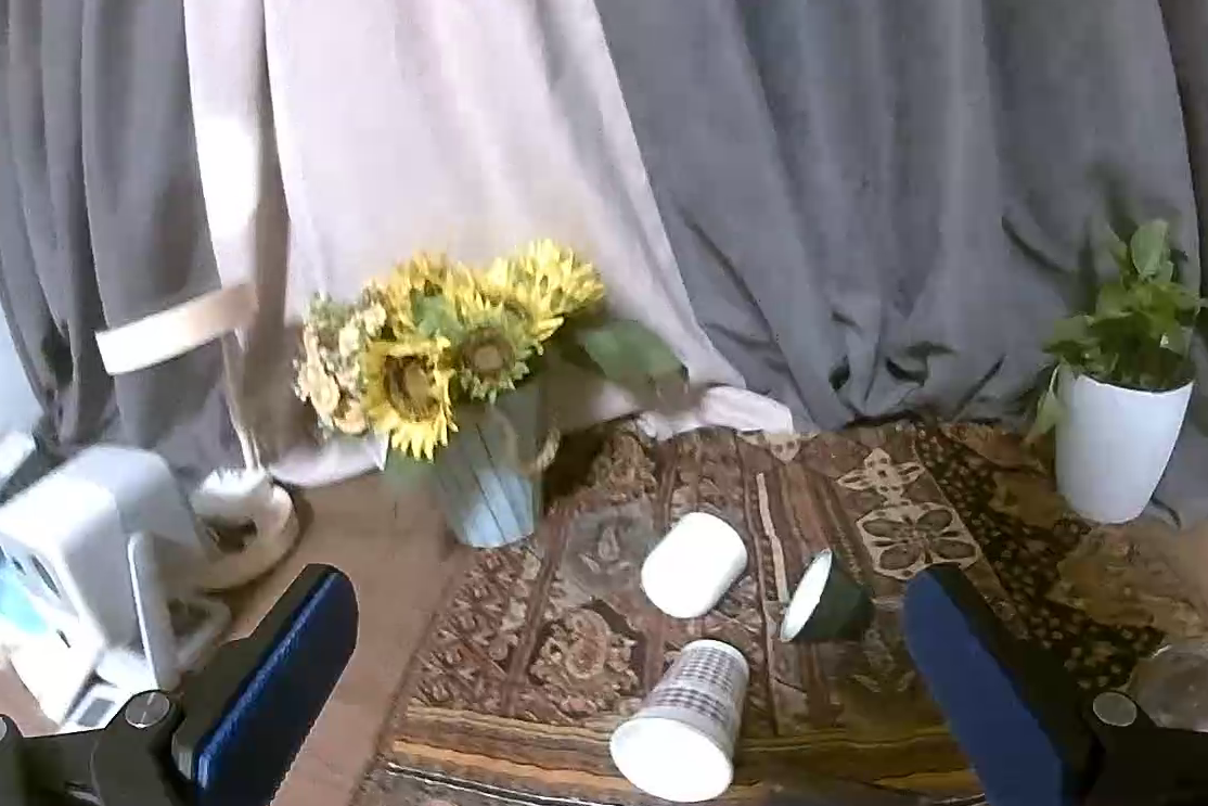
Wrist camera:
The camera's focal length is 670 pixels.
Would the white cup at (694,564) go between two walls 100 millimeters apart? Yes.
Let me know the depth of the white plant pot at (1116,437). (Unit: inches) About 18.6 inches.
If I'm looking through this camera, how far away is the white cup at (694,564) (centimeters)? Estimated at 49.2 centimeters.
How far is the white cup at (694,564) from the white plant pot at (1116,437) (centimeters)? Around 39.0 centimeters, point to point.
